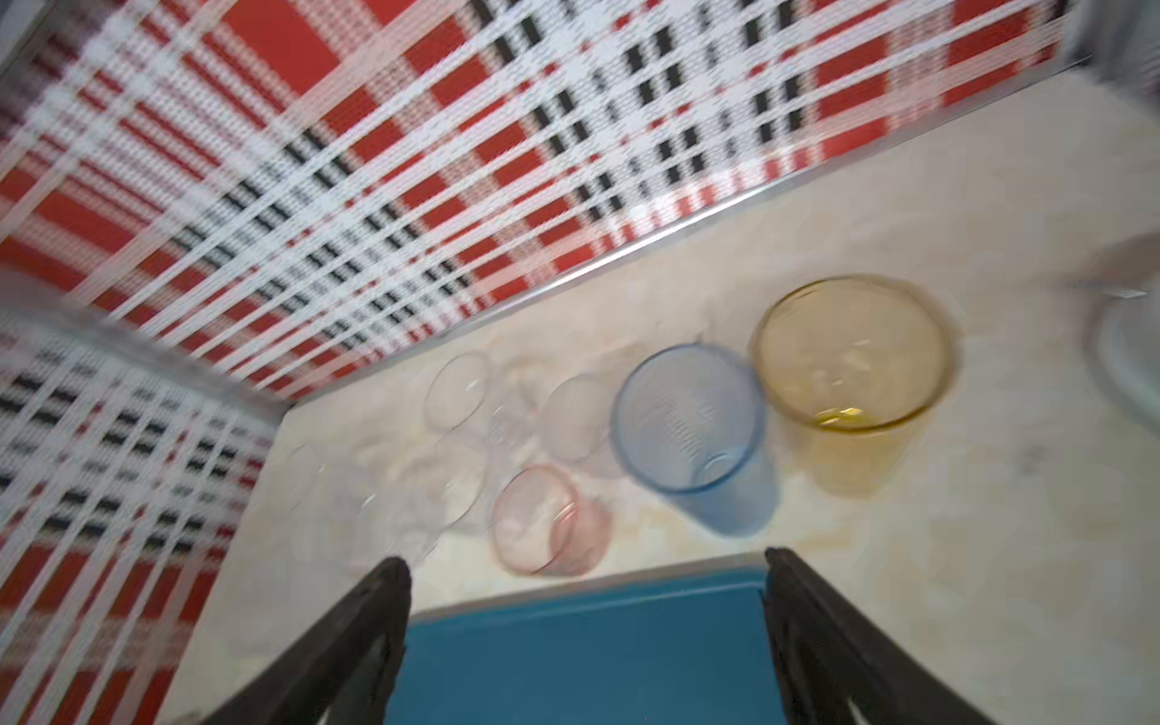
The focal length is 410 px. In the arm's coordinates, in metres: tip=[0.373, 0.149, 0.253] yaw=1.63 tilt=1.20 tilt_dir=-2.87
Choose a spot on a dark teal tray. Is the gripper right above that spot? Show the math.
Dark teal tray: at (654, 653)
Going straight down, the gripper lands at: (764, 669)
Error right in the picture ≈ -0.072 m
Error up in the picture ≈ 0.010 m
Picture right, in the arm's axes = (cos(yaw), sin(yaw)) = (cos(1.63), sin(1.63)) = (-0.059, 0.998)
Picture up, in the arm's axes = (-sin(yaw), cos(yaw)) = (-0.998, -0.059)
Move = error right * picture right + error up * picture up = -0.072 * (-0.059, 0.998) + 0.010 * (-0.998, -0.059) = (-0.006, -0.072) m
Goal = tip + move = (0.373, 0.149) + (-0.006, -0.072) = (0.367, 0.077) m
Length of the move = sqrt((-0.006)^2 + (-0.072)^2) = 0.072 m
Lined up (within 0.02 m)? 0.072 >= 0.02, so no
